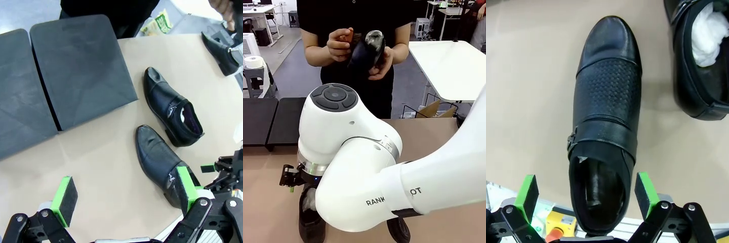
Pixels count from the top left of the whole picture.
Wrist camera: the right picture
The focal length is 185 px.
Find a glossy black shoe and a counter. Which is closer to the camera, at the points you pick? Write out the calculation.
Glossy black shoe: pixel (606, 101), depth ≈ 19.2 cm
Counter: pixel (497, 101), depth ≈ 31.0 cm
Compare the depths: 19.2 < 31.0
Closer to the camera: glossy black shoe
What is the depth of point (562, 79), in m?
0.27
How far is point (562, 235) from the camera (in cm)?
40.8
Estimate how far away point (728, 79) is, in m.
0.16
